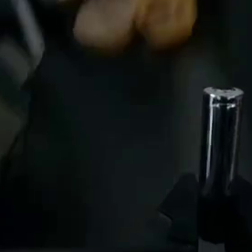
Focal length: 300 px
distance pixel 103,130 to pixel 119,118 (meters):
0.033
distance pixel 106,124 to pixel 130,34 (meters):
0.200
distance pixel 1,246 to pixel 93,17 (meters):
0.454
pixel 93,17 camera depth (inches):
25.1
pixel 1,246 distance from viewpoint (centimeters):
49.0
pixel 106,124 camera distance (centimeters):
52.6
